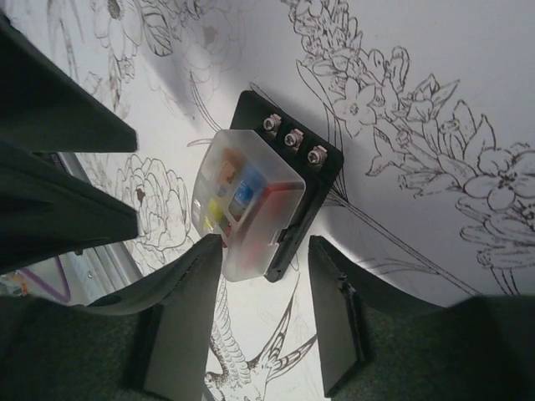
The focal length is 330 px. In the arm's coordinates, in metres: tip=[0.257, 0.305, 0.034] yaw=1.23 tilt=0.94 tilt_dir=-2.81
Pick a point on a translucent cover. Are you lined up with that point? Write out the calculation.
Translucent cover: at (247, 191)
Where the gripper would land if it went straight down: (257, 242)
Gap right in the picture ~ 0.001 m
Gap up in the picture ~ 0.024 m
Picture right, in the arm's axes = (cos(yaw), sin(yaw)) = (cos(1.23), sin(1.23)) = (0.334, 0.942)
Picture up, in the arm's axes = (-sin(yaw), cos(yaw)) = (-0.942, 0.334)
Move = gap right * picture right + gap up * picture up = 0.001 * (0.334, 0.942) + 0.024 * (-0.942, 0.334) = (-0.022, 0.009) m
New position = tip + move = (0.257, 0.305) + (-0.022, 0.009) = (0.235, 0.314) m
Distance to move = sqrt((-0.022)**2 + 0.009**2) = 0.024 m
Lined up (within 0.02 m)? 0.024 >= 0.02, so no
